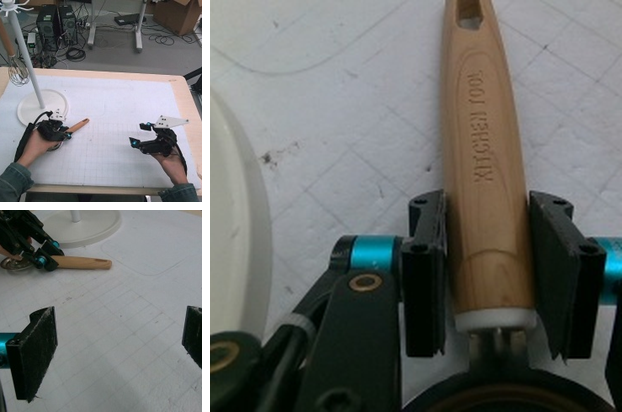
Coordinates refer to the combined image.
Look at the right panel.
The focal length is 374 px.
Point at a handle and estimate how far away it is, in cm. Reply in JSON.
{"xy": [485, 129], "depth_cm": 9.8}
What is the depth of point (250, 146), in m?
0.122
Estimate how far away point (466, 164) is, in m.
0.094
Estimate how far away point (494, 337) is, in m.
0.082
